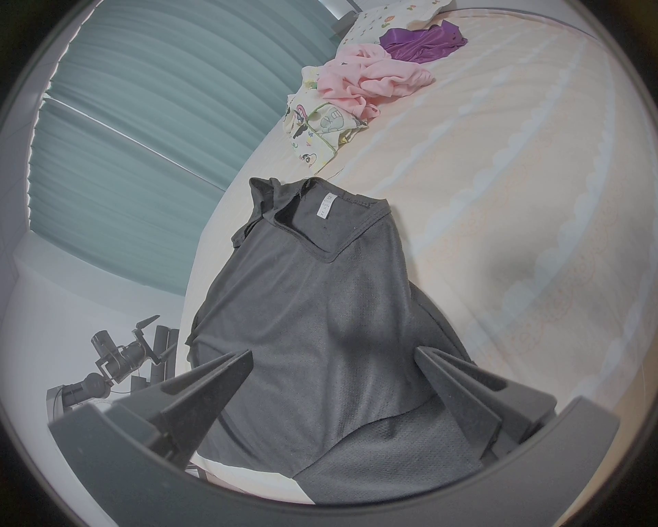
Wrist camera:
### Estimate the real-world distance between point <300, 235> and point <231, 119>. Round it.
149cm

### In this picture, how far from the camera is point <300, 235>? Round it.
22cm

### From where this photo was taken, how far away is point <405, 139>? Round it.
17cm

### How far is point <328, 364> to point <307, 219>? Round it.
17cm

### Which is nearer to us in this shot, point <231, 119> or point <411, 265>?
Point <411, 265>

